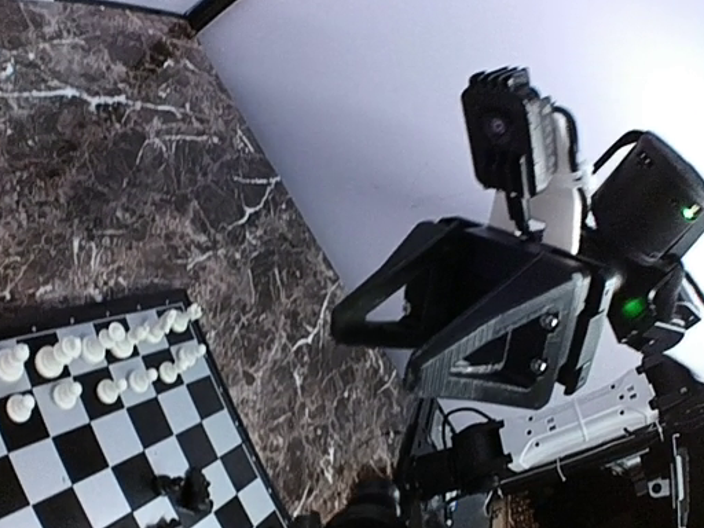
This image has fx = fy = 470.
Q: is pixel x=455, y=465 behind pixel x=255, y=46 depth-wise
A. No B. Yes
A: A.
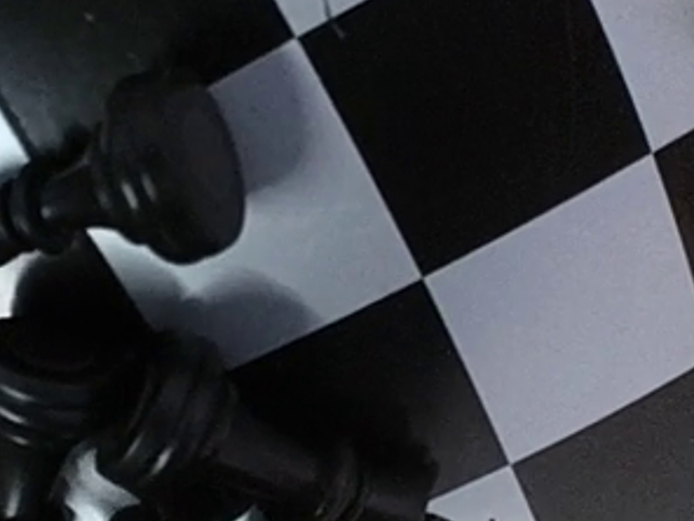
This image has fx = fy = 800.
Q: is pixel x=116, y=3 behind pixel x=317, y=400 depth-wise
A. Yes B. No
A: B.
